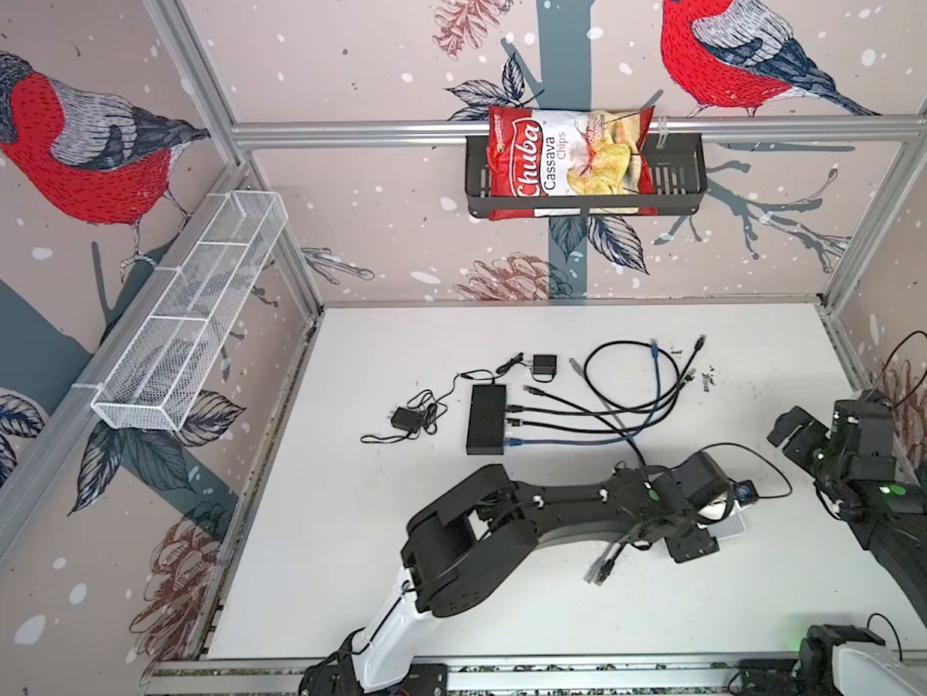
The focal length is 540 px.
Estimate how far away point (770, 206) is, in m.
1.129
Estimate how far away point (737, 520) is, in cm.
86.8
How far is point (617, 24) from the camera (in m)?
0.875
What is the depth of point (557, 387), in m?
1.097
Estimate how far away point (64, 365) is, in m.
0.658
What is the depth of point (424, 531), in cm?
52.1
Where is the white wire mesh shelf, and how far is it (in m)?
(192, 309), 0.808 m
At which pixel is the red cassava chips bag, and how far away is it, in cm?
(529, 151), 90.7 cm
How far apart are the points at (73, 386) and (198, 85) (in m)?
0.524
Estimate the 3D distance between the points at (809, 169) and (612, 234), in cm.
39.6
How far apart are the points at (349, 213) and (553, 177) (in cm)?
46.2
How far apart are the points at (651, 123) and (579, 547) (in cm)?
70.8
